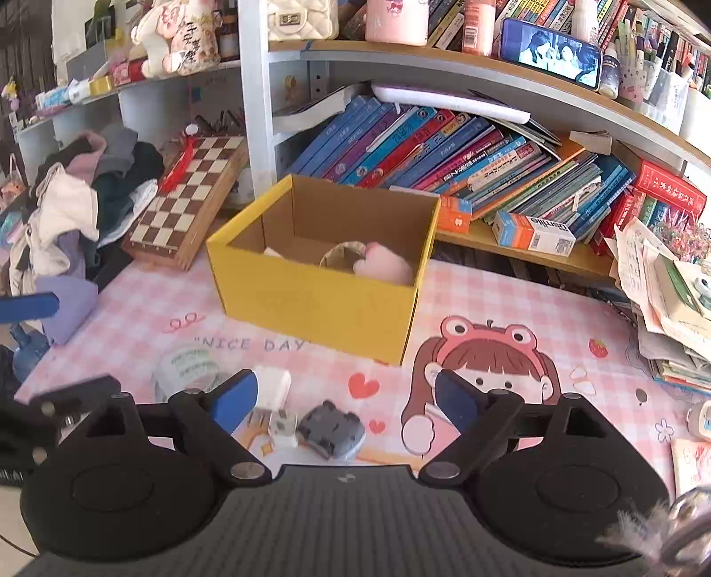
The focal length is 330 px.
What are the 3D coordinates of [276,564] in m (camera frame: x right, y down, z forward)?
(-0.010, 0.039, 0.035)

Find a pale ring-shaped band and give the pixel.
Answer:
(342, 255)

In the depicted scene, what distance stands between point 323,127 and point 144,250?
39.1 centimetres

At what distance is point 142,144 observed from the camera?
587mm

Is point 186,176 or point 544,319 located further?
point 186,176

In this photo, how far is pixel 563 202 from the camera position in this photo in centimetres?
47.7

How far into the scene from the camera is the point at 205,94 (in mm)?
736

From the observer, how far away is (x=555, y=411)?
0.243 ft

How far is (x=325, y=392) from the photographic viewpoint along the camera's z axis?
1.147ft

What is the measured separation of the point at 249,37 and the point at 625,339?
758mm

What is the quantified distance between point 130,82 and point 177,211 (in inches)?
15.70

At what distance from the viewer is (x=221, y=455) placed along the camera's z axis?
61mm

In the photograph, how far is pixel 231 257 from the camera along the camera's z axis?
0.35 m

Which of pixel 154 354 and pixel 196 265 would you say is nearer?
pixel 154 354

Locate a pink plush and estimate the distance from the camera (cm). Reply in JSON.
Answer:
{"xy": [385, 266], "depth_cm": 39.6}

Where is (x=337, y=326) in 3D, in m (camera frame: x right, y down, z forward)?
(-0.006, 0.033, 0.361)

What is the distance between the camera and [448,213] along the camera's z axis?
51.0 cm

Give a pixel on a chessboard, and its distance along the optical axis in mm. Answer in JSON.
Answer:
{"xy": [191, 204], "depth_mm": 498}

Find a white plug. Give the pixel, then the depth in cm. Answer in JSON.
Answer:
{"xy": [282, 428], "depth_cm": 28.5}

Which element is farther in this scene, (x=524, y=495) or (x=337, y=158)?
(x=337, y=158)

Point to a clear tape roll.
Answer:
[191,369]

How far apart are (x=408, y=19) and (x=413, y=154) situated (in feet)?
0.79

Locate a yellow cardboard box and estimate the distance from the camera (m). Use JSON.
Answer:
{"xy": [320, 306], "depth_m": 0.350}
